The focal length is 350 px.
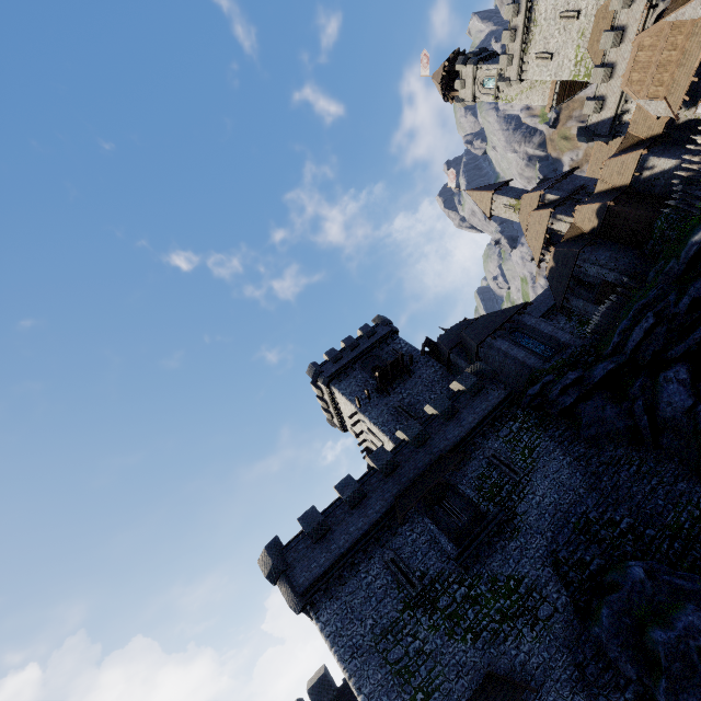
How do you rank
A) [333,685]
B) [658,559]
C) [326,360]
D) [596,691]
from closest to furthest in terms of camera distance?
[596,691] < [658,559] < [333,685] < [326,360]

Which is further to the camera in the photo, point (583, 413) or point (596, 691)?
point (583, 413)

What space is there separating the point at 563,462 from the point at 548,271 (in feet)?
71.0

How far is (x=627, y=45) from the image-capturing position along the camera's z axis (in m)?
36.1

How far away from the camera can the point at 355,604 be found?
19.5m

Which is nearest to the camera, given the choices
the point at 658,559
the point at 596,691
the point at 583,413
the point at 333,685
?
the point at 596,691

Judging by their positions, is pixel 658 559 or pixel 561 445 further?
pixel 561 445

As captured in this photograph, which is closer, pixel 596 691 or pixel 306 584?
pixel 596 691

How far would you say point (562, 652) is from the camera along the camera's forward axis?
54.9ft

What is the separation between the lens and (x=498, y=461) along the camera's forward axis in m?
23.1

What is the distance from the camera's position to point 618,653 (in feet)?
48.8

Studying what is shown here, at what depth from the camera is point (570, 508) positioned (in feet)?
67.8

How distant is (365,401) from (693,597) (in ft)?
80.9

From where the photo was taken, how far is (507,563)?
765 inches

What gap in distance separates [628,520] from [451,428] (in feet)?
34.6

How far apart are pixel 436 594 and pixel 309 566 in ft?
24.0

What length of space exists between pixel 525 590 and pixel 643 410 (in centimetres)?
1298

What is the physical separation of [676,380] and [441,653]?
1987 centimetres

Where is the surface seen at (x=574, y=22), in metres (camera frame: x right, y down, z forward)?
(27.04, -39.60, 42.31)

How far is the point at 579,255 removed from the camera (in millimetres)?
31219

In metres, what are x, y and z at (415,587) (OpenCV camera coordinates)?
(3.60, 13.10, 19.36)

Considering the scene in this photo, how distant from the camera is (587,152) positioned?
3000 inches

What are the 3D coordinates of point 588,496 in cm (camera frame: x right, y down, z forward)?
(1408, 864, 2072)
